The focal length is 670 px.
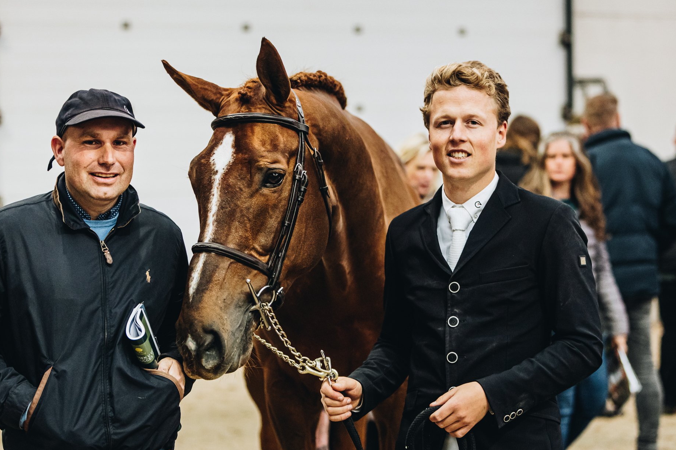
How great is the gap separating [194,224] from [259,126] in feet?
18.0

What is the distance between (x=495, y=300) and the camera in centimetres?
155

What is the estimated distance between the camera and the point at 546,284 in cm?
154

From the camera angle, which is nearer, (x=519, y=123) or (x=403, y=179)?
(x=403, y=179)

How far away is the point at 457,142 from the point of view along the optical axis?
5.25 ft

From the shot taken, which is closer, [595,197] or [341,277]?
[341,277]

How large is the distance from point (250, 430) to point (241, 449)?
1.55 ft

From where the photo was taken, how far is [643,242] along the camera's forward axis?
4224 mm

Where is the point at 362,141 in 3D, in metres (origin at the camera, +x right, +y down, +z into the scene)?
(0.09, -0.30, 2.35)

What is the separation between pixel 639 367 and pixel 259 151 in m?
3.11

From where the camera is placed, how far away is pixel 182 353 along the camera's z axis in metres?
1.65

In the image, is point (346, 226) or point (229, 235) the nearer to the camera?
point (229, 235)

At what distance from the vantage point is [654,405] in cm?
390

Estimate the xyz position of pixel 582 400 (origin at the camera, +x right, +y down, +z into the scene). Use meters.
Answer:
(1.27, 0.91, 3.45)

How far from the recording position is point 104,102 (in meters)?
1.77

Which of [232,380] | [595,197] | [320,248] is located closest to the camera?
[320,248]

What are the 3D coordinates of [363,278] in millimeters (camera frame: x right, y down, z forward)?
(90, 187, 2344)

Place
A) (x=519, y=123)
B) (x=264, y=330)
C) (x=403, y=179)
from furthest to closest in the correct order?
1. (x=519, y=123)
2. (x=403, y=179)
3. (x=264, y=330)

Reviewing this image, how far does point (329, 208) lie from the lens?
6.71ft

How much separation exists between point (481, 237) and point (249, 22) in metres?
6.30

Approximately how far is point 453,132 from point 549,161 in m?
2.19

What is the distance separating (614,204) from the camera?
4310 millimetres

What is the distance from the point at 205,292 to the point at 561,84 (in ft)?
24.4
